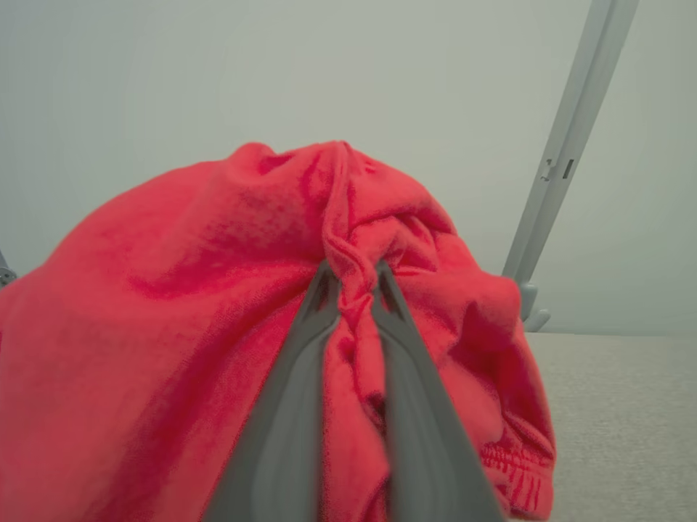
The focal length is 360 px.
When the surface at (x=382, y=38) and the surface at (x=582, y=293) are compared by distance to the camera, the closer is the surface at (x=382, y=38).
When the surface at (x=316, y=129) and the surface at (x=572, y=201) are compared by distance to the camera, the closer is the surface at (x=316, y=129).
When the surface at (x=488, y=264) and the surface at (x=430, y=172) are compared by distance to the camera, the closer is the surface at (x=430, y=172).
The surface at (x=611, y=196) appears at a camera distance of 0.62 meters.
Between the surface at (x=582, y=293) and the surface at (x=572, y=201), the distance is 0.22 meters.
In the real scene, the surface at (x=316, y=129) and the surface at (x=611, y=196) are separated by 0.53 meters, point to point.
